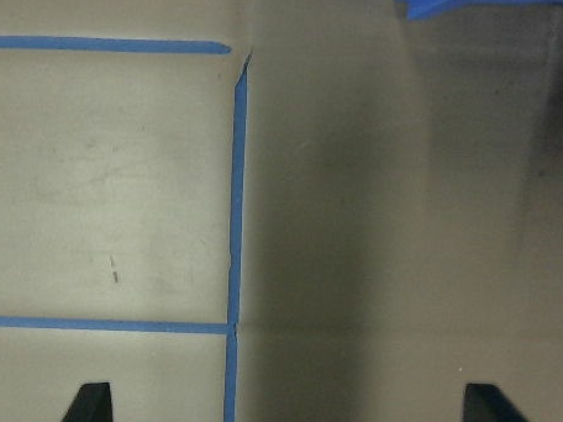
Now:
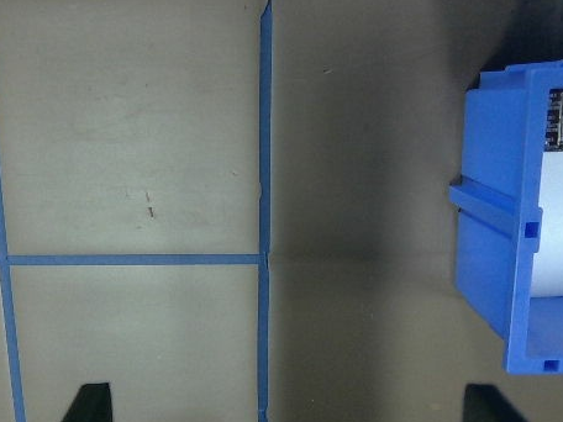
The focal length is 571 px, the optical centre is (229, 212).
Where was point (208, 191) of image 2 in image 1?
[175, 259]
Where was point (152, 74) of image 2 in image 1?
[121, 138]
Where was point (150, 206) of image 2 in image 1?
[114, 271]
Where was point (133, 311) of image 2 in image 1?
[95, 377]
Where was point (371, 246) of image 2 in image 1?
[342, 321]
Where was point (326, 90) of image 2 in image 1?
[302, 163]
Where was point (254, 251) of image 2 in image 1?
[223, 320]
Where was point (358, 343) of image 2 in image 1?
[326, 418]
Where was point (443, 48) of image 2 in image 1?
[424, 125]
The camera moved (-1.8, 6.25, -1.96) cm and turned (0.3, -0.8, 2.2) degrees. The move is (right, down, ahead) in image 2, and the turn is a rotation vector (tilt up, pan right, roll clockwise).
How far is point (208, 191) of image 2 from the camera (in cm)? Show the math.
In image 1: (175, 259)
Lens distortion: small
Corrected for the turn = (175, 259) rotated by (-0.3, 0.8, -2.2) degrees = (185, 264)
Shift in y = 264 - 191 = 73 px
Pixels from centre = 264 - 212 = 52 px
Depth = (focal length * move down - pixels from centre * move ahead) / shift = (571 * 6.25 - 52 * (-1.96)) / 73 = (3568.75 - (-101.92)) / 73 = 3670.67 / 73 = 50.3 cm
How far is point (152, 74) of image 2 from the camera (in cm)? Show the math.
In image 1: (121, 138)
Lens distortion: small
Corrected for the turn = (121, 138) rotated by (-0.3, 0.8, -2.2) degrees = (127, 145)
Shift in y = 145 - 74 = 71 px
Pixels from centre = 145 - 212 = -67 px
Depth = (focal length * move down - pixels from centre * move ahead) / shift = (571 * 6.25 - (-67) * (-1.96)) / 71 = (3568.75 - 131.32) / 71 = 3437.43 / 71 = 48.4 cm
